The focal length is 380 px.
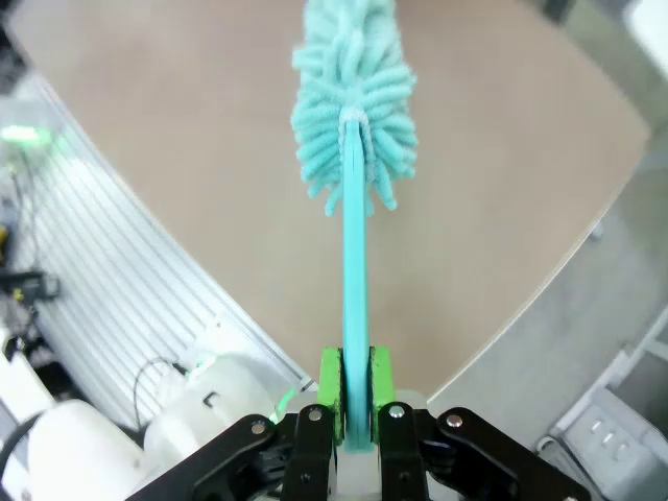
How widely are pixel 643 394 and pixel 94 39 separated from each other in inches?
87.65

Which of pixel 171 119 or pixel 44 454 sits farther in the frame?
pixel 171 119

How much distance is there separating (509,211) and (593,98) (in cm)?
21.9

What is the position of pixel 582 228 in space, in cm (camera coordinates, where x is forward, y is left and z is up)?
(41.5, -32.6, 4.2)

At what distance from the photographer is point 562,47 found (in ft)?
1.314

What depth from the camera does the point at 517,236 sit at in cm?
42.8

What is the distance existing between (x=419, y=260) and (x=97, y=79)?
1.899ft

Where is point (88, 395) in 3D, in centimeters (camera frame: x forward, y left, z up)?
(68.8, 55.1, -30.4)

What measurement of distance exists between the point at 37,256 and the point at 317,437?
0.899 meters

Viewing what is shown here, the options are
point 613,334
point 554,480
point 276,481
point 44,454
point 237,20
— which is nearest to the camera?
point 554,480

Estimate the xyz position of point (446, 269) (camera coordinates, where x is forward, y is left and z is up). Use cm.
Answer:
(44.2, -13.7, -1.2)

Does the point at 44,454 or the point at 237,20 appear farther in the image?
the point at 237,20

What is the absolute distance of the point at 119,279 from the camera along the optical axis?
25.64 inches

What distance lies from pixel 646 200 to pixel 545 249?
132.4 cm

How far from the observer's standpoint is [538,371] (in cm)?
130.2

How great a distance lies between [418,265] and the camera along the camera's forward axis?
0.446 m

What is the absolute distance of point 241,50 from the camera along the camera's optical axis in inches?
18.03

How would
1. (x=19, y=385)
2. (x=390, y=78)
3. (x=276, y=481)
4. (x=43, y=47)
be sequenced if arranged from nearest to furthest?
(x=276, y=481)
(x=390, y=78)
(x=43, y=47)
(x=19, y=385)

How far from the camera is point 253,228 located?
46.9 centimetres

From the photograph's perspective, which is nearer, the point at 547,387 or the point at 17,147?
the point at 17,147

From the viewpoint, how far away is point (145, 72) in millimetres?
478

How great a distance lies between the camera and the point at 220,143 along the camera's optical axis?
46.9 cm

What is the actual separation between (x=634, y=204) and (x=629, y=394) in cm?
83.8
